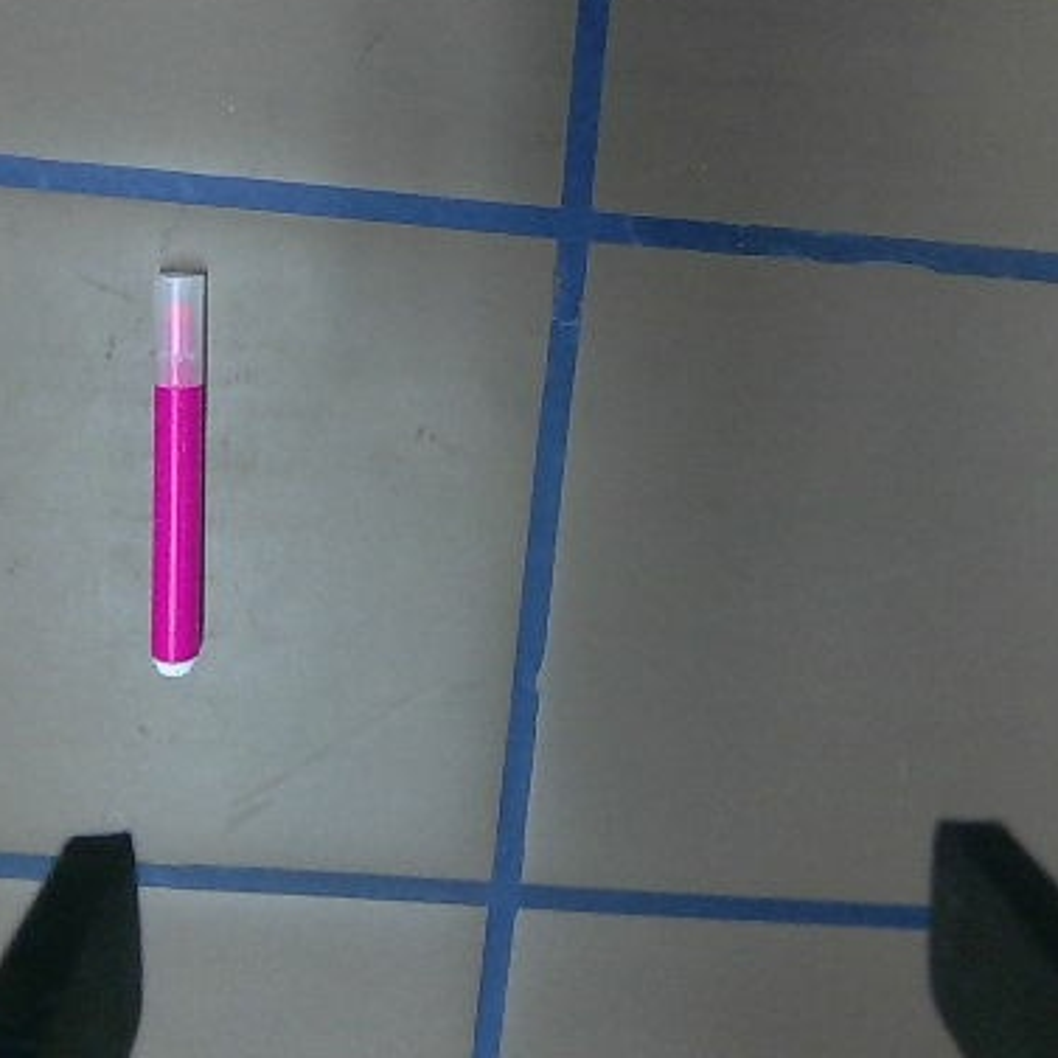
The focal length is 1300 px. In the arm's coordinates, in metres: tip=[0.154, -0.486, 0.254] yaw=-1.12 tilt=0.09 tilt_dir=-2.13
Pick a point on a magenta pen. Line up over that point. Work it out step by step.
Magenta pen: at (178, 568)
Where the gripper would land: (425, 422)
Error right in the image ≈ -0.079 m
Error up in the image ≈ -0.043 m
Image right, in the arm's axes = (cos(yaw), sin(yaw)) = (cos(-1.12), sin(-1.12)) = (0.436, -0.900)
Image up, in the arm's axes = (-sin(yaw), cos(yaw)) = (0.900, 0.436)
Move = error right × image right + error up × image up = -0.079 × (0.436, -0.900) + (-0.043) × (0.900, 0.436) = (-0.073, 0.052) m
Target = tip + move = (0.154, -0.486) + (-0.073, 0.052) = (0.081, -0.434) m
Distance to move = √((-0.073)² + 0.052²) = 0.090 m
Lined up to begin with (within 0.02 m)? 0.090 ≥ 0.02, so no
